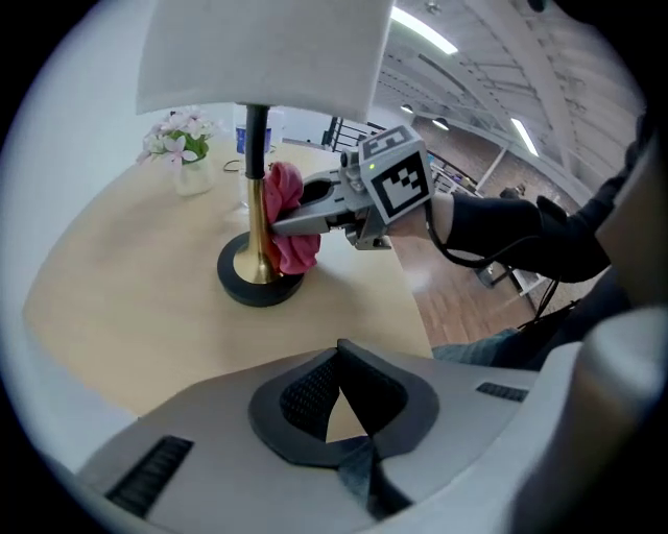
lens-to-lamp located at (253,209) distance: 14.9 cm
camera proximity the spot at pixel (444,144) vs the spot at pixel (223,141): the spot at pixel (223,141)
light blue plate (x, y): can't see any light blue plate
